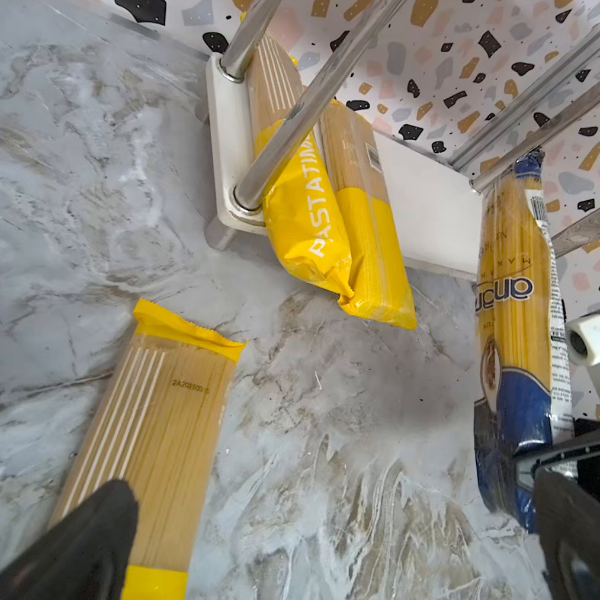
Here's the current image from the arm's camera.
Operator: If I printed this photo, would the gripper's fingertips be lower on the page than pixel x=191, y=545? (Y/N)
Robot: N
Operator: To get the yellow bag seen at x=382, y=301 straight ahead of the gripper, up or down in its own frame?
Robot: down
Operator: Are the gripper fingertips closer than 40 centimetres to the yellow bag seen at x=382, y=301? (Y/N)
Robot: Y
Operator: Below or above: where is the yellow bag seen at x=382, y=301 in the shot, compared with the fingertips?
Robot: above
